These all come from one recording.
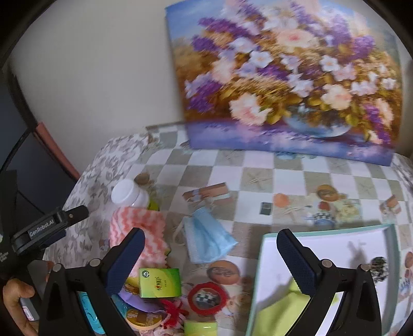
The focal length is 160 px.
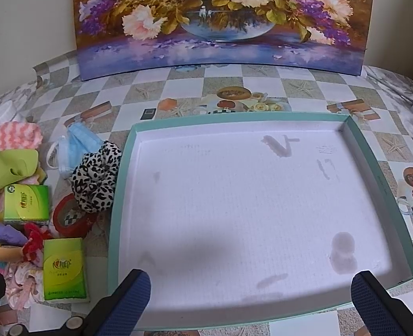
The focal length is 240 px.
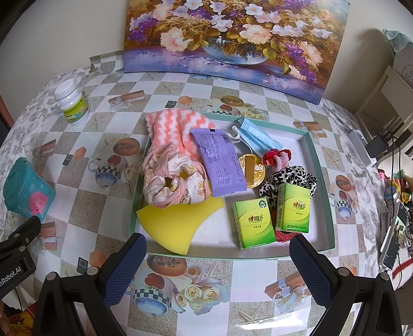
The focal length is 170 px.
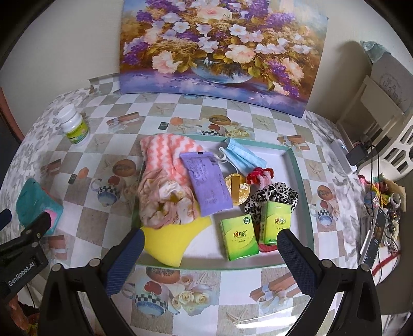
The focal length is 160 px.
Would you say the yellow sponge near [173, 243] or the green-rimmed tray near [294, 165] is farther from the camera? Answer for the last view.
The green-rimmed tray

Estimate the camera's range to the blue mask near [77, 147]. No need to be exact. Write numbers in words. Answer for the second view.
Thirty centimetres

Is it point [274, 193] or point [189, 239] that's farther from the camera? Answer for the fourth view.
Point [274, 193]

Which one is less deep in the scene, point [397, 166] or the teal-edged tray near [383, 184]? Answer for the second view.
The teal-edged tray near [383, 184]

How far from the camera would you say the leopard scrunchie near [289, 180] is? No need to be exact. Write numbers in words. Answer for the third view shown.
Twenty-three centimetres

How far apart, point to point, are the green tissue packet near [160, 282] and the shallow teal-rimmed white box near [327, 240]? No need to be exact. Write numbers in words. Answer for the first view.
Twenty-seven centimetres

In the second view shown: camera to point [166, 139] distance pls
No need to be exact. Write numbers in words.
Thirty-one centimetres

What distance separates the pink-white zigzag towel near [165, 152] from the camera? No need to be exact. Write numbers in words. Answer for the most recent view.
Twenty-five centimetres

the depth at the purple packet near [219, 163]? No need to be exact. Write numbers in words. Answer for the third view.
Twenty-three centimetres

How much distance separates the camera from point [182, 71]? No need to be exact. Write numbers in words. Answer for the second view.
Forty-three centimetres

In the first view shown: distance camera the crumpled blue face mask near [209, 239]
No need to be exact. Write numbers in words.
Twenty-four centimetres

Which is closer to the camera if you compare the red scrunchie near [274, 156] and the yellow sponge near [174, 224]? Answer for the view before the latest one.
The yellow sponge

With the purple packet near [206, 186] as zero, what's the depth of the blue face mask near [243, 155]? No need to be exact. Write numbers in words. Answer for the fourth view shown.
Six centimetres

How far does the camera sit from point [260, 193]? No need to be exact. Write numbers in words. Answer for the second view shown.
Twenty-five centimetres

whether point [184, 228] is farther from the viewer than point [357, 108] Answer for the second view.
No

